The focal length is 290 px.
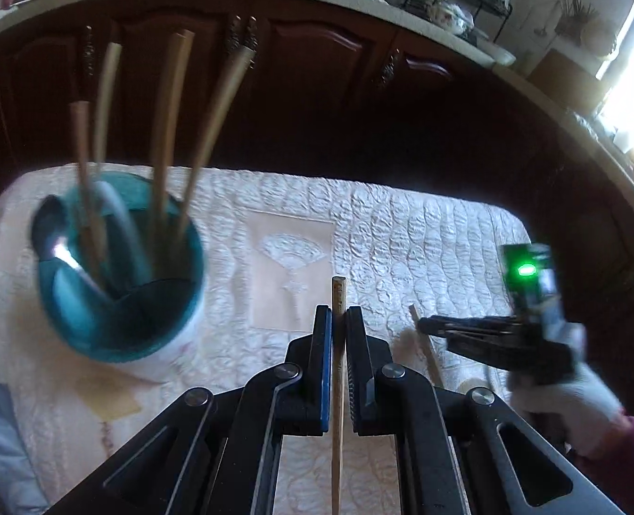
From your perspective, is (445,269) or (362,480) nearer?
(362,480)

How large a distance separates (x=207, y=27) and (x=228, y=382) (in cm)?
73.4

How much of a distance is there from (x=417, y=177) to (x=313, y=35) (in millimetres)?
734

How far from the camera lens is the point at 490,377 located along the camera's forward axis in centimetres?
30.0

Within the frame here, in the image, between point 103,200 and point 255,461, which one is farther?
point 103,200

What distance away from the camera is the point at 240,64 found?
128 millimetres

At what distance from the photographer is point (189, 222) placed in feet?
0.596

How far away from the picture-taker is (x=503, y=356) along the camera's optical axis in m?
0.184

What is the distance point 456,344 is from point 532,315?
71 millimetres

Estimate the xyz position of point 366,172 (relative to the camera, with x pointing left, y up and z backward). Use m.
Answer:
(-0.182, 0.318, -1.045)

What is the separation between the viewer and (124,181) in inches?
6.43

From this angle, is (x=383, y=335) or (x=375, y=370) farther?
(x=383, y=335)

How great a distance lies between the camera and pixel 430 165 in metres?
1.083

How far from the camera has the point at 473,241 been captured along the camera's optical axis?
1.327 ft

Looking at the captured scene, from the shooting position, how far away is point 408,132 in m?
0.923

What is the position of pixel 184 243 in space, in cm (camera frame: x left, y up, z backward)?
(8.9, 0.9, -18.0)

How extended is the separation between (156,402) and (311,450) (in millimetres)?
144

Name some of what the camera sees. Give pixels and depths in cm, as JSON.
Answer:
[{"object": "quilt", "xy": [411, 231], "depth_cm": 37.4}, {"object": "cup", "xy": [119, 278], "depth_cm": 18.9}, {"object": "chopstick", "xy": [338, 315], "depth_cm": 11.9}]
